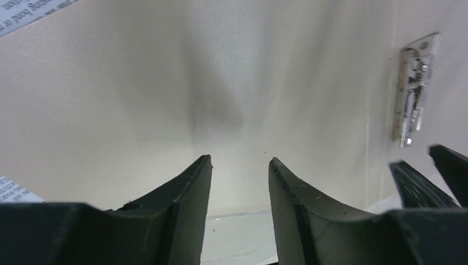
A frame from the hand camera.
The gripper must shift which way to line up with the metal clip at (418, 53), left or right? Right.
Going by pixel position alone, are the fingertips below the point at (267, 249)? No.
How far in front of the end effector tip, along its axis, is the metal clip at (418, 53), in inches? 3.4 inches.
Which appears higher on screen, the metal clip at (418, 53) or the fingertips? The metal clip at (418, 53).
